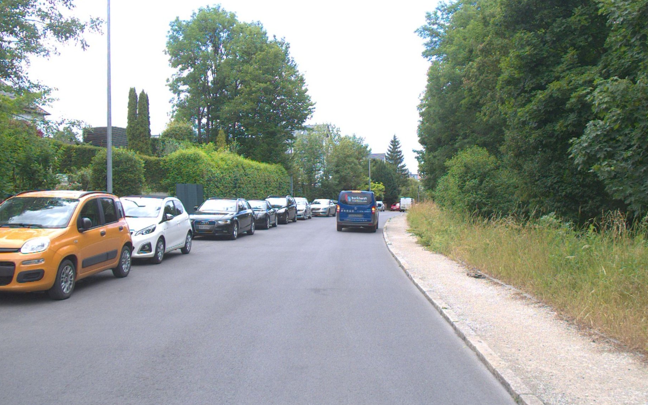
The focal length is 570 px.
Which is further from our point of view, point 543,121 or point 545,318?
point 543,121

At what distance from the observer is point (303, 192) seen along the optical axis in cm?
7486

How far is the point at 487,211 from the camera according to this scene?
869 inches

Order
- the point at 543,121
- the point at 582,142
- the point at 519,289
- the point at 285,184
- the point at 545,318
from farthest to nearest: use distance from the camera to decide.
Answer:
the point at 285,184 → the point at 543,121 → the point at 582,142 → the point at 519,289 → the point at 545,318

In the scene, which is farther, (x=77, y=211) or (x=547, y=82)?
(x=547, y=82)

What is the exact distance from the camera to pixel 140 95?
107ft

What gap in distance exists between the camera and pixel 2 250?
7.46 metres

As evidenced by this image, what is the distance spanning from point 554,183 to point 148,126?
23.7 meters

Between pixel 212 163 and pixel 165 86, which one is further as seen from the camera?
pixel 165 86

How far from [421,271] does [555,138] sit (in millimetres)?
6987

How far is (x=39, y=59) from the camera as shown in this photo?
47.9 ft

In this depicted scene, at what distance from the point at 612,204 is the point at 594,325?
11132 millimetres

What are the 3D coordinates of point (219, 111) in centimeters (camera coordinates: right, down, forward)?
(-989, -820, 5396)

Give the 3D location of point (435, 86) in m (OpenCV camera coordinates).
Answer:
(7.44, -7.46, 38.26)

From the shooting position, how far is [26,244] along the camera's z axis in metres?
8.07

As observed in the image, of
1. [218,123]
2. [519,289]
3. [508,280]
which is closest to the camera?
[519,289]

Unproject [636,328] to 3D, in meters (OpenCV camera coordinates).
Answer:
(3.07, 1.18, 5.59)

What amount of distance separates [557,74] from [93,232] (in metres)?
12.6

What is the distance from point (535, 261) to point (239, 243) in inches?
465

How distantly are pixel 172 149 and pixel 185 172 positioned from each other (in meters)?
6.95

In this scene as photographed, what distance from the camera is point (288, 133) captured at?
2016 inches

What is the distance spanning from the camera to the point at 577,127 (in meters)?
15.6

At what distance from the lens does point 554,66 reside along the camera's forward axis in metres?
16.5
